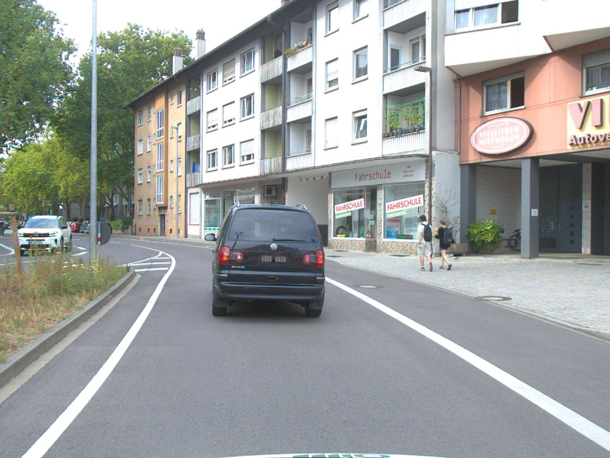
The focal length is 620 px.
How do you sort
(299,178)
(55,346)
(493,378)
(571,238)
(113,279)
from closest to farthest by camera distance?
1. (493,378)
2. (55,346)
3. (113,279)
4. (571,238)
5. (299,178)

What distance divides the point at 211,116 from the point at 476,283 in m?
33.6

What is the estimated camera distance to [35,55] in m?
10.3

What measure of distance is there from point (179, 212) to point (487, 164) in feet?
102

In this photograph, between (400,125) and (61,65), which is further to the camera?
(400,125)

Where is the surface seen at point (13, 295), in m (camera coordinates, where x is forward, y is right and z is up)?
(9.52, -4.48, -0.98)

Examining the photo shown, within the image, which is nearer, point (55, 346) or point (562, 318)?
point (55, 346)

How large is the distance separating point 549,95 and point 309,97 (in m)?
16.6

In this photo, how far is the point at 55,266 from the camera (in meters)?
12.7

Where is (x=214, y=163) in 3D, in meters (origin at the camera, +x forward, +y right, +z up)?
(45.79, -6.71, 4.67)

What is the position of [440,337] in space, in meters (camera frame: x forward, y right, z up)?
(8.44, 1.86, -1.42)

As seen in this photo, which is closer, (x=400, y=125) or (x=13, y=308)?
(x=13, y=308)

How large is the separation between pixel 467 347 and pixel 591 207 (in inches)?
739

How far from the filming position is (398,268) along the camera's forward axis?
2014 centimetres

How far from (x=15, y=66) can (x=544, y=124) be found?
17.6 metres

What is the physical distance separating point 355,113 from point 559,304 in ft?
62.8

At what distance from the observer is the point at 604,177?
959 inches

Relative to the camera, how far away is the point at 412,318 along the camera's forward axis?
10.1 metres

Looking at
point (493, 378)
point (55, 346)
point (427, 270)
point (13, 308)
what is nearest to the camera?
point (493, 378)

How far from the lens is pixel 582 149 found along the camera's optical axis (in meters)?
20.5

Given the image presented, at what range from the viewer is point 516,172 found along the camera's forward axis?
88.7ft

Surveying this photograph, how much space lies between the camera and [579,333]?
31.0 ft

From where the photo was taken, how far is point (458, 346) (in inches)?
310
